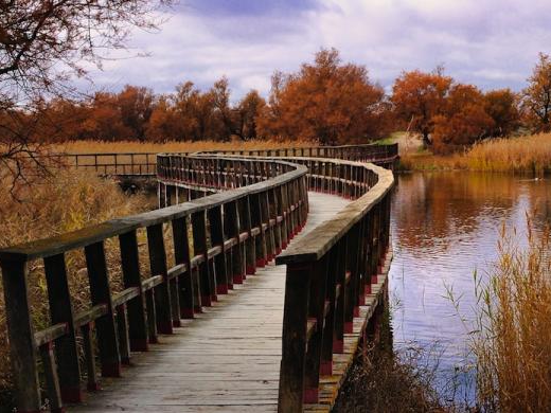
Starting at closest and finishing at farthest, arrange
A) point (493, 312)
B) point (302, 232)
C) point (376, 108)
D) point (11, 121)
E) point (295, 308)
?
point (295, 308), point (11, 121), point (493, 312), point (302, 232), point (376, 108)

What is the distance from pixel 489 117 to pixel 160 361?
65.1 m

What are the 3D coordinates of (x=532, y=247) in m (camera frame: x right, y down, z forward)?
(2.46, 0.39, 8.84)

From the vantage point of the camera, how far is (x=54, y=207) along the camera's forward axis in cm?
1550

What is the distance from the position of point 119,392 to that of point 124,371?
46cm

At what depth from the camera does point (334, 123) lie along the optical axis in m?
64.6

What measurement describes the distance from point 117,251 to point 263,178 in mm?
10835

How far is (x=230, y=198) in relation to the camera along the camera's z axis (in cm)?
875

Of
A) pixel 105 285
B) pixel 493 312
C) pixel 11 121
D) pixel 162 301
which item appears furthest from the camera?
pixel 493 312

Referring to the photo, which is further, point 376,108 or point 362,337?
point 376,108

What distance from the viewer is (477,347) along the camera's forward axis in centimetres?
827

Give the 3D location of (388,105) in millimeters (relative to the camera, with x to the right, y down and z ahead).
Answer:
(8672, -7779, 71440)

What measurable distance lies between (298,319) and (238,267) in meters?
4.92

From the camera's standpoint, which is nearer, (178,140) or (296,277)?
(296,277)

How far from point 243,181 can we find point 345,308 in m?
17.5

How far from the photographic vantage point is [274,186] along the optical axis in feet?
37.2

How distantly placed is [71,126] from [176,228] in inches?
65.9

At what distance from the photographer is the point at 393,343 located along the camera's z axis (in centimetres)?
1105

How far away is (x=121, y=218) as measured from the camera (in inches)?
247

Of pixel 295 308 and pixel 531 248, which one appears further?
pixel 531 248

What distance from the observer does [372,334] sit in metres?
9.30

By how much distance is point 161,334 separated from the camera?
23.0 feet

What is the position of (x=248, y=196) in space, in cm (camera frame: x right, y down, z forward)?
(-29, -11, 992)
